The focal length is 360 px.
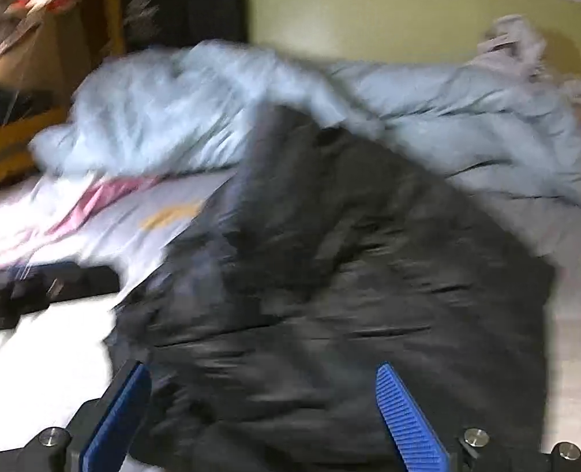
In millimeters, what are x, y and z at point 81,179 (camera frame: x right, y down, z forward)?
(-459, -137, 688)

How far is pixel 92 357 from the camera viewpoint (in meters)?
0.295

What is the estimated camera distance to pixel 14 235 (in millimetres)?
524

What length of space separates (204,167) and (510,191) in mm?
693

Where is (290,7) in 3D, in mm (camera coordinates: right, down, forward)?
(14, -723, 957)

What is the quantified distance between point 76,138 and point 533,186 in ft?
3.295

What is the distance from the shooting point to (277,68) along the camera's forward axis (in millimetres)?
731

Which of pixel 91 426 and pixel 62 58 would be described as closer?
pixel 91 426

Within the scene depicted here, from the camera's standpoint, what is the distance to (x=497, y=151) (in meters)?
0.628

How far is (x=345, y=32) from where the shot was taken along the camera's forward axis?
93.8 cm

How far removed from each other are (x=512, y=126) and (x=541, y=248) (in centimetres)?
28.8

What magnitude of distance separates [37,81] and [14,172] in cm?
35.6

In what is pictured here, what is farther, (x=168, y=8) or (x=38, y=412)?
(x=168, y=8)

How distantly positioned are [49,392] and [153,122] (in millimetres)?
650

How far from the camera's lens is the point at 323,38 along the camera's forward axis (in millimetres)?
967

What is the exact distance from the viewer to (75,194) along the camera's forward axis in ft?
2.152

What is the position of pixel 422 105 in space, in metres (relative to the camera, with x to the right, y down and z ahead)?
(0.270, -0.268, 0.656)

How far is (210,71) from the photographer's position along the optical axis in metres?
0.789

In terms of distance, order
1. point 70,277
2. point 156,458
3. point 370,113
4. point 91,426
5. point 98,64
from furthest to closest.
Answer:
point 98,64 → point 370,113 → point 156,458 → point 70,277 → point 91,426

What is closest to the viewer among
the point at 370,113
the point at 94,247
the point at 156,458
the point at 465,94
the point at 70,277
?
the point at 70,277

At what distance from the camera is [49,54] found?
2.964 feet

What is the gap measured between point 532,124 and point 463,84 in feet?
0.537

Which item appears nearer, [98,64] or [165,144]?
[165,144]
